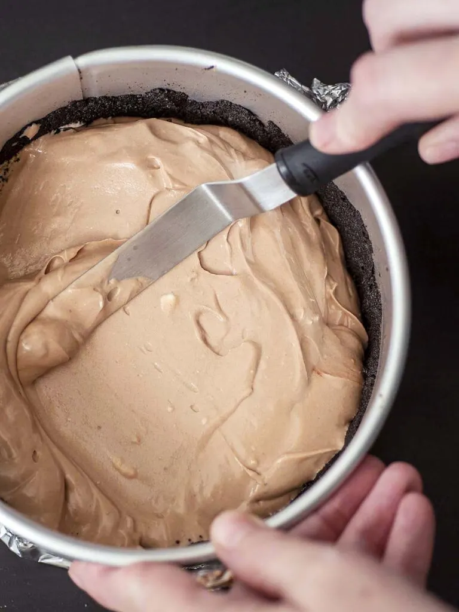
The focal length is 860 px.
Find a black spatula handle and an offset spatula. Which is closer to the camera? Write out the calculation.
Black spatula handle: pixel (331, 167), depth ≈ 40.8 cm
Offset spatula: pixel (231, 209), depth ≈ 46.4 cm
Comparison: 40.8 < 46.4
Answer: black spatula handle
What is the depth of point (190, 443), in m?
0.48
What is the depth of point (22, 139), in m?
0.49
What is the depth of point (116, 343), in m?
0.49
